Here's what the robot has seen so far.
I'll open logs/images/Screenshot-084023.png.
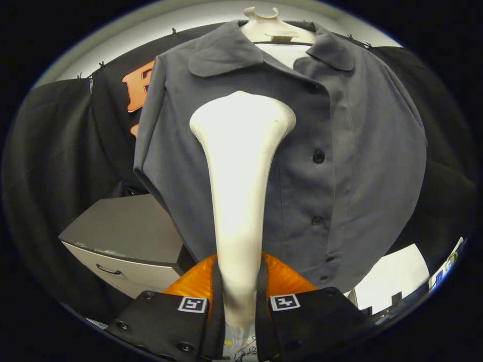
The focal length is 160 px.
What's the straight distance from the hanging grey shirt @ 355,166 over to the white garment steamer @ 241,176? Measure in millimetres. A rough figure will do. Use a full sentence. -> The segment joining the hanging grey shirt @ 355,166 and the white garment steamer @ 241,176 has a length of 173 mm.
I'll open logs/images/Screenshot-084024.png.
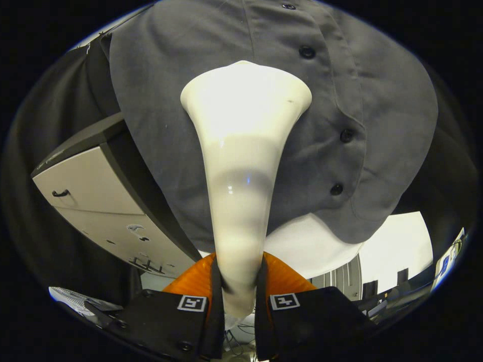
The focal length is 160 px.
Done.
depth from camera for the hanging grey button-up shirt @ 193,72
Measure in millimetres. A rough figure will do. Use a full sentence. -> The camera is separated from the hanging grey button-up shirt @ 193,72 by 109 mm.
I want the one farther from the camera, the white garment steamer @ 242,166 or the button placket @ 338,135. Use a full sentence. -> Depth comparison of the white garment steamer @ 242,166 and the button placket @ 338,135: the farther is the button placket.
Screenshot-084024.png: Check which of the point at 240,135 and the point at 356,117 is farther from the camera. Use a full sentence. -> Between the point at 356,117 and the point at 240,135, the one that lies farther from the camera is the point at 356,117.
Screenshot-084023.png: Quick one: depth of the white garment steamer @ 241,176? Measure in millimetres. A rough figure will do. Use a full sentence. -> The distance between the lens and the white garment steamer @ 241,176 is 109 mm.
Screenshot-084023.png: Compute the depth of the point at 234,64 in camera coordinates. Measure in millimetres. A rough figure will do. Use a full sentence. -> The point at 234,64 is at a depth of 146 mm.
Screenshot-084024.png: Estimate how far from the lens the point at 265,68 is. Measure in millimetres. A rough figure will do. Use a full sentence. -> The depth of the point at 265,68 is 95 mm.
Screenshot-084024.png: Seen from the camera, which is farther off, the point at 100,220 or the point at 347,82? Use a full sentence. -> Out of the point at 100,220 and the point at 347,82, the one further from the camera is the point at 100,220.
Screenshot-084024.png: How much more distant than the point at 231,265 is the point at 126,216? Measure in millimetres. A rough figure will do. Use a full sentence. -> Seen from the camera, the point at 126,216 lies further off than the point at 231,265 by about 155 mm.
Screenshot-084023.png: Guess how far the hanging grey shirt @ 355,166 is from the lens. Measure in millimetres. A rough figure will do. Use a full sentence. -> From the lens, the hanging grey shirt @ 355,166 is about 184 mm away.
